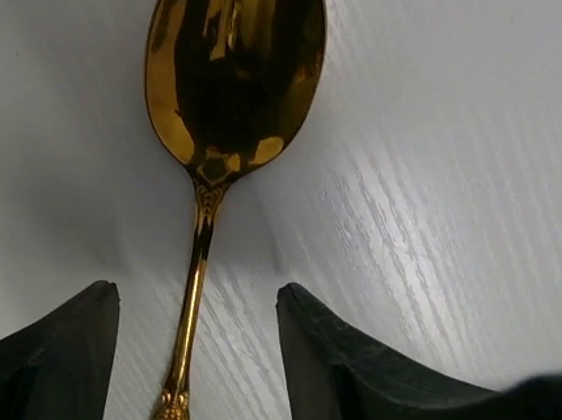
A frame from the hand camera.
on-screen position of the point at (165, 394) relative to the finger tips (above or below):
below
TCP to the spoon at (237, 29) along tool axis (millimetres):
28
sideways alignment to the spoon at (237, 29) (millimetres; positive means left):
-11
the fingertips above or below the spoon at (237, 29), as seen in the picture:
below
